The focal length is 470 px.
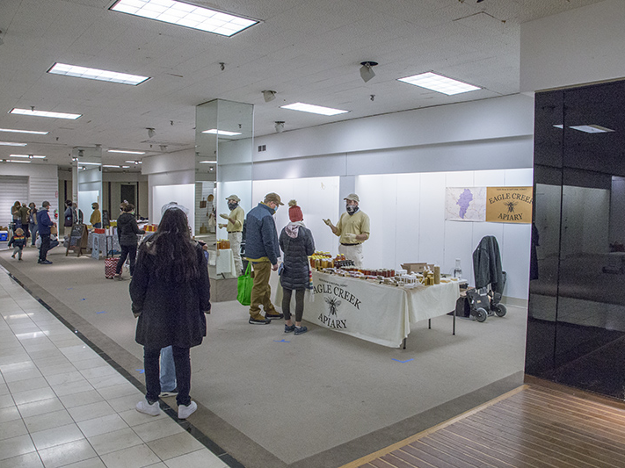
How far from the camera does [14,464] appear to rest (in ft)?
9.83

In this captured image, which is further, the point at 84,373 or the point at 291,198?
the point at 291,198

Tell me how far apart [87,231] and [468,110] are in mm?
11098

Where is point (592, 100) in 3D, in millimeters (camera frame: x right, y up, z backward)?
(2392, 1140, -3955)

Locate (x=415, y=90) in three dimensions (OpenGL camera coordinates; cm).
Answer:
(154, 214, -702)

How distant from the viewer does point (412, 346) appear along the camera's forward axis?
18.4ft

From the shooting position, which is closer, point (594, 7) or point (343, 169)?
point (594, 7)

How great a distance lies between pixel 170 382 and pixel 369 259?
662 centimetres

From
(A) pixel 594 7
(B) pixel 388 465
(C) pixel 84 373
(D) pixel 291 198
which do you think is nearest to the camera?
(B) pixel 388 465

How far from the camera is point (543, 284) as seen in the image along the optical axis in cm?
428

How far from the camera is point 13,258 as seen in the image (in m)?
13.5

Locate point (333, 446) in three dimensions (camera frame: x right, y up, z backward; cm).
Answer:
(15, -149, -329)

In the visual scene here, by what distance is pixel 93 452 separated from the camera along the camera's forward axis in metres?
3.14

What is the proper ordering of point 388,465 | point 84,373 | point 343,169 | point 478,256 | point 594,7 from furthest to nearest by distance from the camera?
point 343,169
point 478,256
point 84,373
point 594,7
point 388,465

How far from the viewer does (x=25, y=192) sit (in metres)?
21.2

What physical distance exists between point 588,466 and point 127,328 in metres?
5.31

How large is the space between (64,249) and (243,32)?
45.7ft

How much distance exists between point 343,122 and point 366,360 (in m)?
6.12

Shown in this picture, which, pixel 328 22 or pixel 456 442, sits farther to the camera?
pixel 328 22

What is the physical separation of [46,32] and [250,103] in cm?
370

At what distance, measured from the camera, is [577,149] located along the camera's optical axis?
4.11 meters

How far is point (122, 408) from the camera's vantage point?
382 centimetres

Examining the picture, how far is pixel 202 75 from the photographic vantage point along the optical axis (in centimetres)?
641
